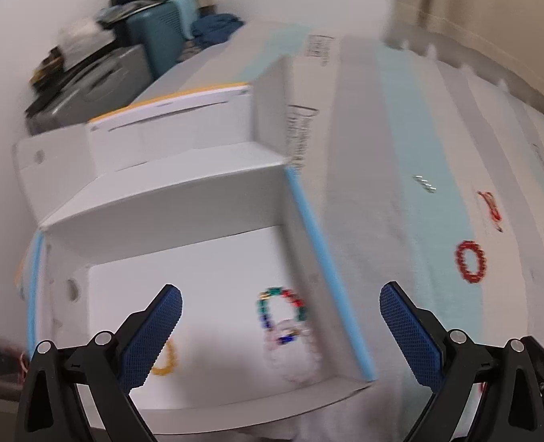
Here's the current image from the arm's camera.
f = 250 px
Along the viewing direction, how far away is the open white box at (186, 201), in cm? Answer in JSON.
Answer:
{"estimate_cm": 26.9}
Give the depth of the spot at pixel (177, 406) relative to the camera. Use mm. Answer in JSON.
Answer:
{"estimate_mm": 221}
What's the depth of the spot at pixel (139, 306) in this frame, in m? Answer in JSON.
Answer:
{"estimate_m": 0.289}
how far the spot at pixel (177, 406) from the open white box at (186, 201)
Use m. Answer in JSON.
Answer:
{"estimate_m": 0.252}
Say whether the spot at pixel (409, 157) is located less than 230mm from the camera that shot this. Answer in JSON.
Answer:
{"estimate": false}
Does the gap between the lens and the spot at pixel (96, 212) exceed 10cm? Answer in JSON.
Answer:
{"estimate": true}
